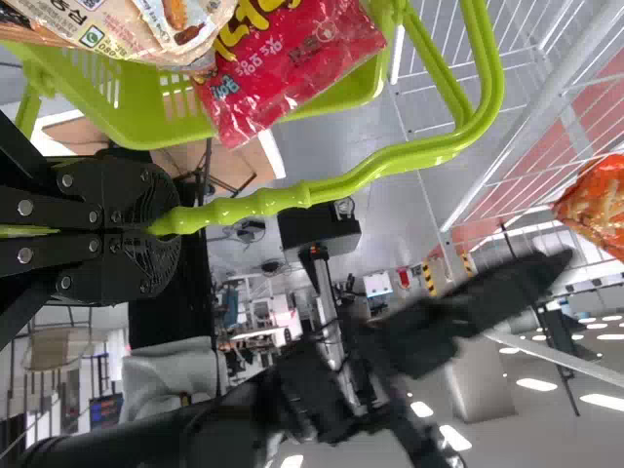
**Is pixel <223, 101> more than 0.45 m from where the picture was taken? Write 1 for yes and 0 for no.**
0

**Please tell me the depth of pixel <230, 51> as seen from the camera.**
0.288 m.

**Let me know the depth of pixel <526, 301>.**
0.302 m.

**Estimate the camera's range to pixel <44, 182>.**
0.123 m.

